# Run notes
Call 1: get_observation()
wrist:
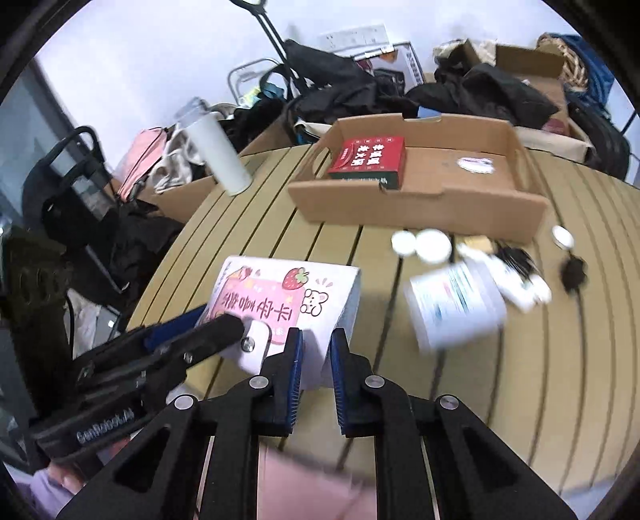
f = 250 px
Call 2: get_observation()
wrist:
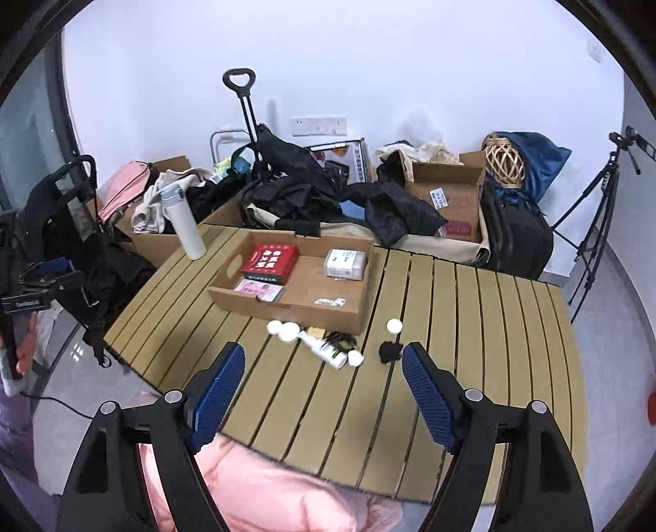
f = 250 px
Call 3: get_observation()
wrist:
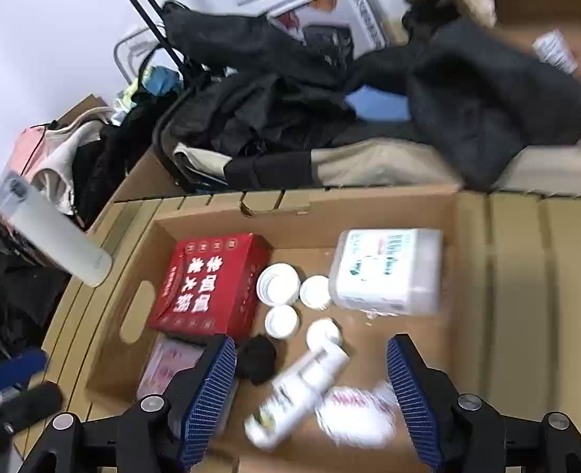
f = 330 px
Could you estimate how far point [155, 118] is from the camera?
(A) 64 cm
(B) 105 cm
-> A
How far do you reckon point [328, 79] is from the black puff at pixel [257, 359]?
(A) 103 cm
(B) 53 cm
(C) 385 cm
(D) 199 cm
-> B
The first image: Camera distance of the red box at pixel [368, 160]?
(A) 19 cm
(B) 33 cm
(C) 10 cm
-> B
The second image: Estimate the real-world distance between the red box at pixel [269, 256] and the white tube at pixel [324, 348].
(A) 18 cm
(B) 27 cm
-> B
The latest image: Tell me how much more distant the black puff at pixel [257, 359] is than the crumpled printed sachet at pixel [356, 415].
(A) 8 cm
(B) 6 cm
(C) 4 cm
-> C
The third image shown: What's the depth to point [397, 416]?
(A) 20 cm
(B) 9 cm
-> A
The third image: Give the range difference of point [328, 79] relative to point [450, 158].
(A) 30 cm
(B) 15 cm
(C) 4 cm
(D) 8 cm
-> A
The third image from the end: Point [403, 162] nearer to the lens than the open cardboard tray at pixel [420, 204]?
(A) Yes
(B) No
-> B
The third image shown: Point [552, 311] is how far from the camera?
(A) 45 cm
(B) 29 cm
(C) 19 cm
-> C
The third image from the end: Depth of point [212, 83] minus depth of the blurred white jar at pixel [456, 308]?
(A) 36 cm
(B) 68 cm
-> B
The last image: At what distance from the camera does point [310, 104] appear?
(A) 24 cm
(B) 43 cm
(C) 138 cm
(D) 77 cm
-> B
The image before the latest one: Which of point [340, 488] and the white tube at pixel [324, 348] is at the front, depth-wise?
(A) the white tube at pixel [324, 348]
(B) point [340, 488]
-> B
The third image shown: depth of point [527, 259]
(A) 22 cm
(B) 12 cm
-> A
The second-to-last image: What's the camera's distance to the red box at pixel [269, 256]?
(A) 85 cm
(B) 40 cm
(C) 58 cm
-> C
